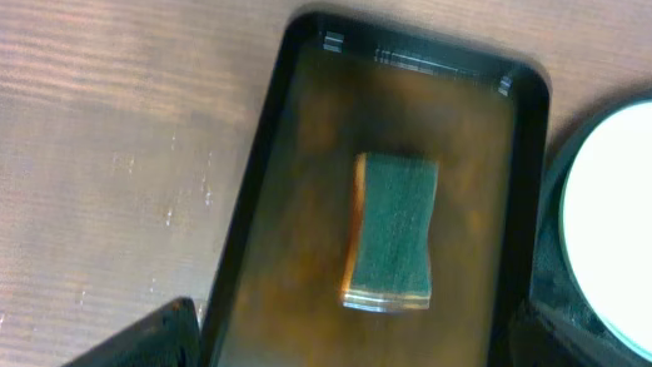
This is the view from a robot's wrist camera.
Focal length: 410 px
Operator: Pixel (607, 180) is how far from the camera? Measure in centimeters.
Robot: Maybe 29.0 cm.
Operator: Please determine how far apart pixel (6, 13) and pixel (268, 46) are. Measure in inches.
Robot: Around 7.3 in, point to point.
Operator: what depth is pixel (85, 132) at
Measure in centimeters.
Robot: 28.9 cm.
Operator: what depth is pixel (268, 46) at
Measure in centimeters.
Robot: About 30.8 cm from the camera.
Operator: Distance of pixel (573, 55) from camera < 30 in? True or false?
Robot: true
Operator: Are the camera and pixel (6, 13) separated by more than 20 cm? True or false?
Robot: true
